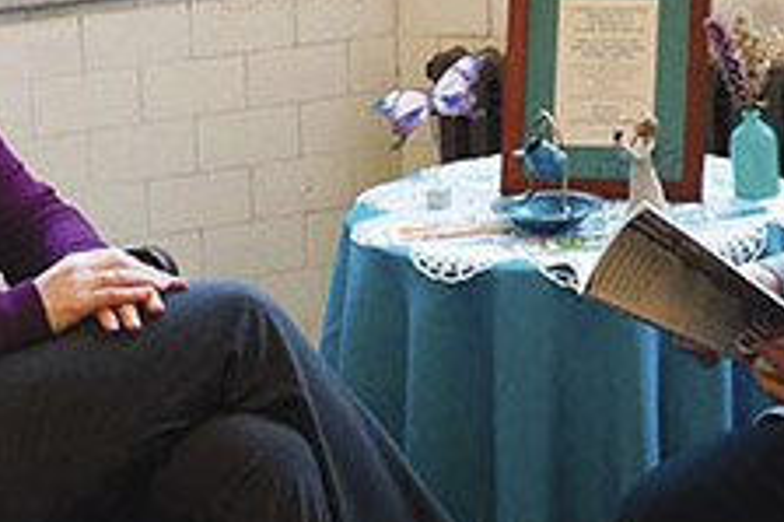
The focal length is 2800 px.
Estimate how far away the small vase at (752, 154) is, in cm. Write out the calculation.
Opposite edges: (750, 107), (757, 202)
True size ≈ 11.8 cm
Size in the image = √((757 − 750)² + (202 − 107)²) = 95 px
Distance from the camera = focal length × true size / size in the image = 2800 × 11.8 / 95 = 347.8 cm
